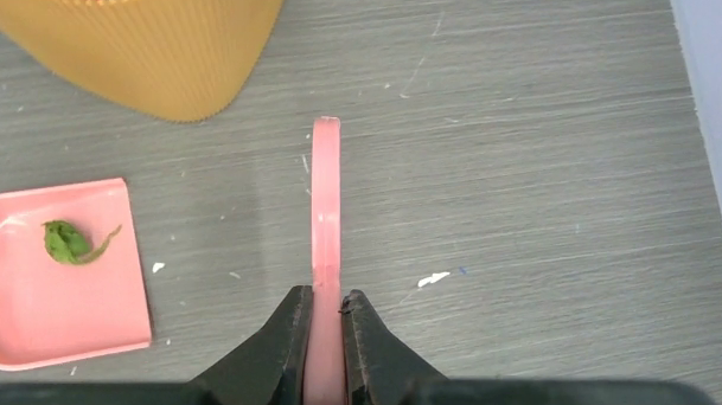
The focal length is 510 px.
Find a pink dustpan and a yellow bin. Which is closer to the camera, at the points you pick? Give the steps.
Pink dustpan: at (50, 313), depth ≈ 41.2 cm
Yellow bin: at (144, 20), depth ≈ 28.1 cm
Comparison: 28.1 < 41.2
Closer to the camera: yellow bin
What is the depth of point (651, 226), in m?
0.467
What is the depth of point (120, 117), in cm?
44.3
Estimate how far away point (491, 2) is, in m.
0.486
